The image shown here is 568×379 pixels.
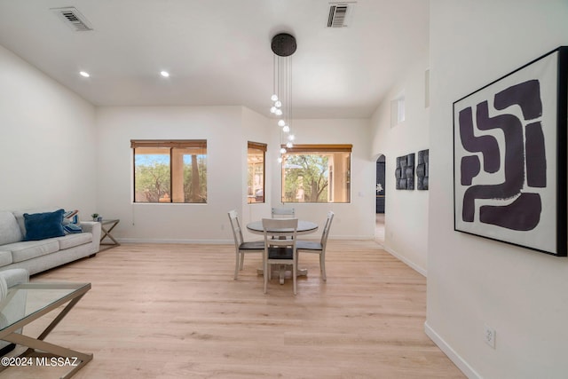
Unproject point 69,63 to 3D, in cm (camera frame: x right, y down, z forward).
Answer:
(-358, -211, 394)

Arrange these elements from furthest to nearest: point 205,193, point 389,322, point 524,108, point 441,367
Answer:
point 205,193, point 389,322, point 441,367, point 524,108

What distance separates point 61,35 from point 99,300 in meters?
3.73

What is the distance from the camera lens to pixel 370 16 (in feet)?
9.45

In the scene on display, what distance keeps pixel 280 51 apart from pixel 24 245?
4519 mm

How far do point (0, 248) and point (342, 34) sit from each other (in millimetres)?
5373

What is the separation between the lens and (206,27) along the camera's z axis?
3172 millimetres

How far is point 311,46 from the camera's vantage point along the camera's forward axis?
3398 millimetres

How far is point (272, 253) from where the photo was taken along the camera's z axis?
301 centimetres

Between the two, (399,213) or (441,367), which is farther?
(399,213)

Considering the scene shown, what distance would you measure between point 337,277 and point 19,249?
428 centimetres

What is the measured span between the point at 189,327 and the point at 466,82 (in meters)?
2.99

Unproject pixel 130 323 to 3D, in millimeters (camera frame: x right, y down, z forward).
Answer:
(-1445, 1265, 2225)

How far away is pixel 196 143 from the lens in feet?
17.2

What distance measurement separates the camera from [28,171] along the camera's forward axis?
394 centimetres

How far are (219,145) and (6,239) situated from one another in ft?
11.6

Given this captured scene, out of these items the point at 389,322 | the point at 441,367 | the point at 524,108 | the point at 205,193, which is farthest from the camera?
the point at 205,193

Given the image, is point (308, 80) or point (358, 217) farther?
point (358, 217)

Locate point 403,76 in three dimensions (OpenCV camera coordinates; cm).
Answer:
(199, -188, 393)

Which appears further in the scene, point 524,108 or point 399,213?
point 399,213

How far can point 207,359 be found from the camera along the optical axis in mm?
1771

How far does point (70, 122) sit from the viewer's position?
15.3 ft

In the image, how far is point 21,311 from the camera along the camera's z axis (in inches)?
59.3
